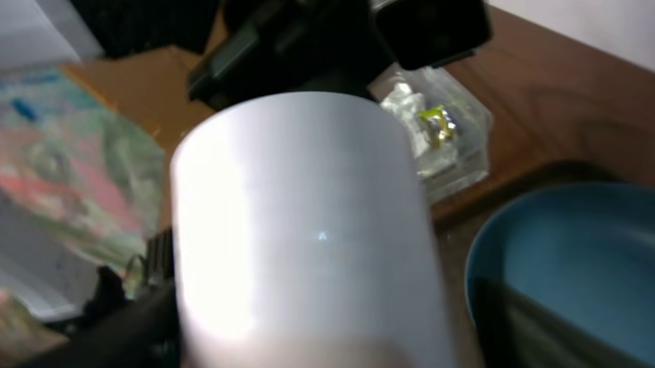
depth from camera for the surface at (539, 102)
around 444 millimetres
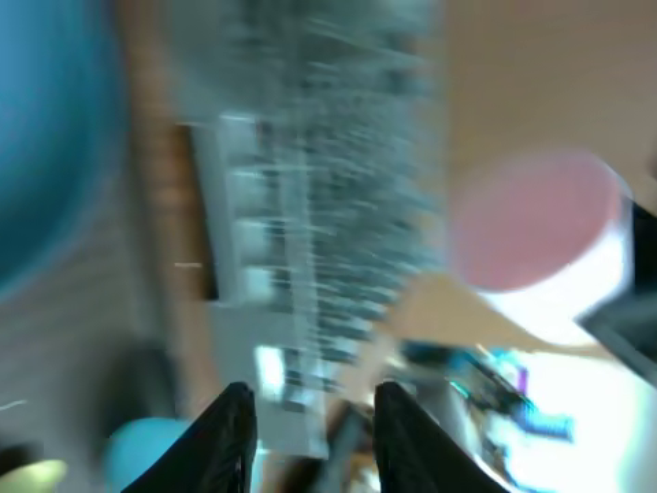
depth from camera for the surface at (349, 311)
around 554 millimetres
